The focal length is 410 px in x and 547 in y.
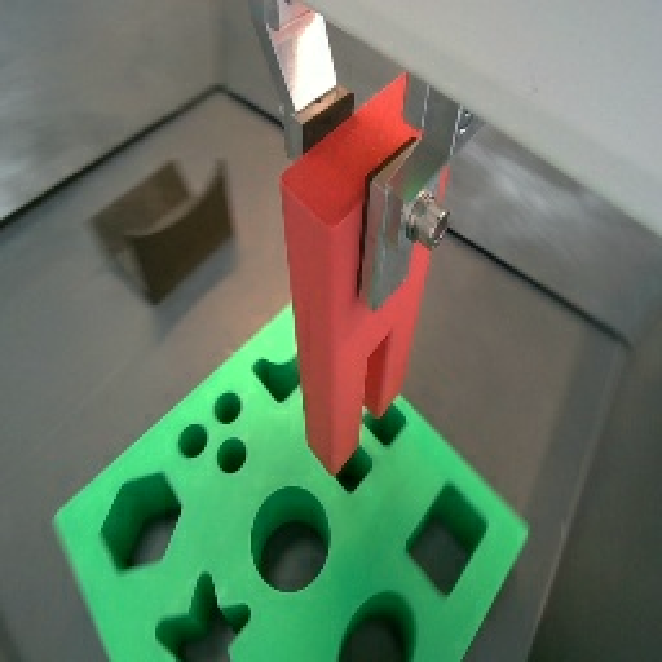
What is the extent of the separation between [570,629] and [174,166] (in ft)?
1.708

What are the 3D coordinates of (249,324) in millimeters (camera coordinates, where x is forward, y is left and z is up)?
(423, 77, 7)

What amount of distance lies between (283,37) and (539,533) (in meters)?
0.331

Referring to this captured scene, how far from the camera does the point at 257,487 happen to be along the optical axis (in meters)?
0.285

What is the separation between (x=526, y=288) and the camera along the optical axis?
0.450 meters

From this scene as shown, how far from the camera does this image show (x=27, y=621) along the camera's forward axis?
28.7cm

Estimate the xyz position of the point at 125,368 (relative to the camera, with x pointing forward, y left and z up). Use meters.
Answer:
(0.395, 0.194, -0.026)

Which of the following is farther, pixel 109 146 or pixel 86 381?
pixel 109 146

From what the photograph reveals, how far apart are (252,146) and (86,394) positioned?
342mm

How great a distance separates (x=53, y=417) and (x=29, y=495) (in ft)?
0.182

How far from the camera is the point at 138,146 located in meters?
0.585

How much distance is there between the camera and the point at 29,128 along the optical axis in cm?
51.1

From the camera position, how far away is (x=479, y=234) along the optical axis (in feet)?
1.555

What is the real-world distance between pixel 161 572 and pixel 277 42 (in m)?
0.246

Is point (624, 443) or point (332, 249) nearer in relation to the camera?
point (332, 249)

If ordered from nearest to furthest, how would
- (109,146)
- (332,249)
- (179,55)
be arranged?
1. (332,249)
2. (109,146)
3. (179,55)

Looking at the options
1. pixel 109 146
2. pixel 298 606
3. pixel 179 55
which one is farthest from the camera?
pixel 179 55

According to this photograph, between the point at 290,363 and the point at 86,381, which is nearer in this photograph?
the point at 290,363

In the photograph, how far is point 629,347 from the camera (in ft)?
1.319

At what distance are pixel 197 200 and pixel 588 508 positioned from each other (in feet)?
1.365

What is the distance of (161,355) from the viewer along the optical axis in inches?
15.84

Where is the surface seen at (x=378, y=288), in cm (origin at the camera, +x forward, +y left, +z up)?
(12.7, -1.7, 1.1)

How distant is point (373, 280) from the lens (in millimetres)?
124
